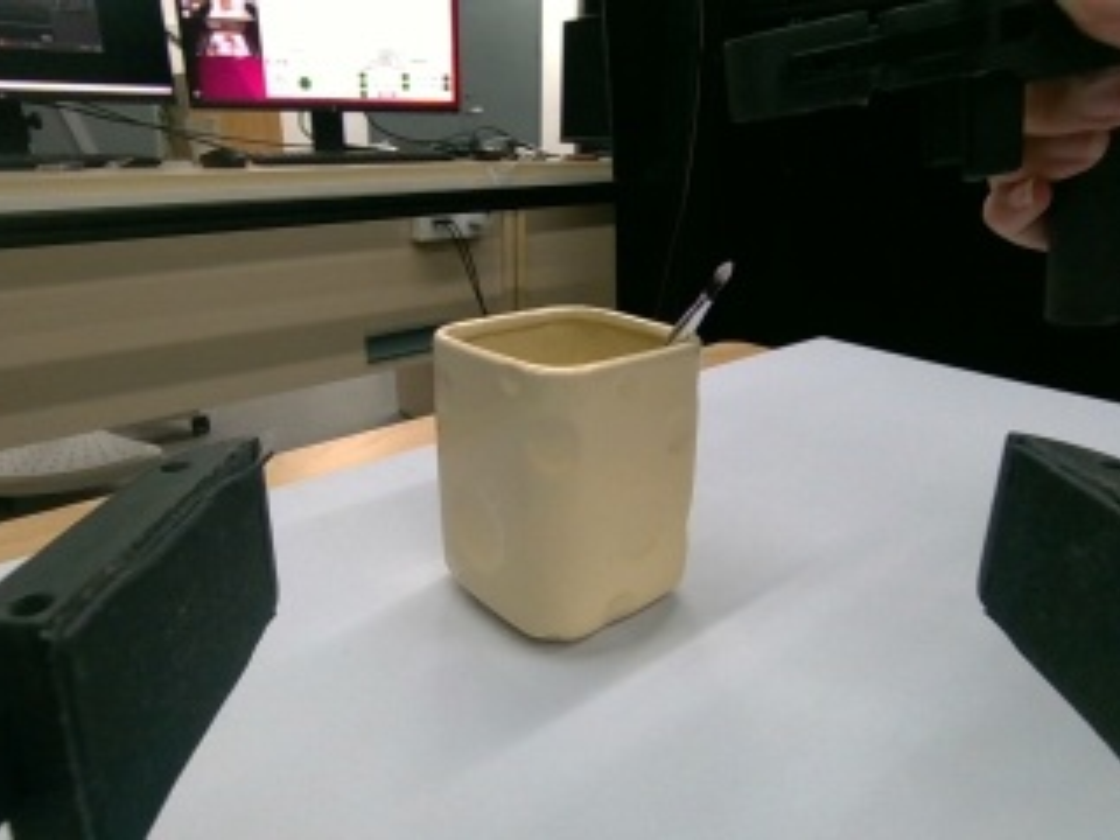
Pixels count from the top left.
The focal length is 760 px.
Question: Could you tell me the width of the cream square cup?
Answer: 10 centimeters

Question: Can u tell how long the cream square cup is
Answer: 14 centimeters

Question: Compute the depth of the cream square cup in camera coordinates.
Answer: 24 centimeters

